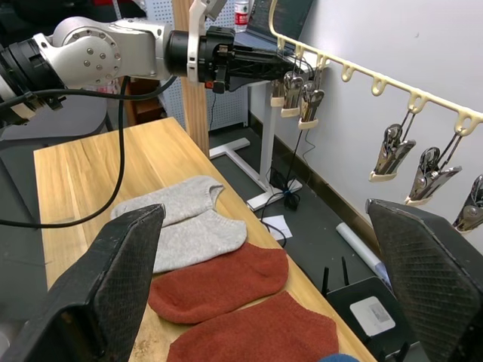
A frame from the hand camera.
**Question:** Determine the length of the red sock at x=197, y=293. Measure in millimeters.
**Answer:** about 172 mm

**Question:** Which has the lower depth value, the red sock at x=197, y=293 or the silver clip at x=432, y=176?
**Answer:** the silver clip

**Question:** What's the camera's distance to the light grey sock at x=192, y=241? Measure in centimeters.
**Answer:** about 41.0 cm

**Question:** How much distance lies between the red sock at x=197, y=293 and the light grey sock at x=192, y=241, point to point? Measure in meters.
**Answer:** about 0.080 m

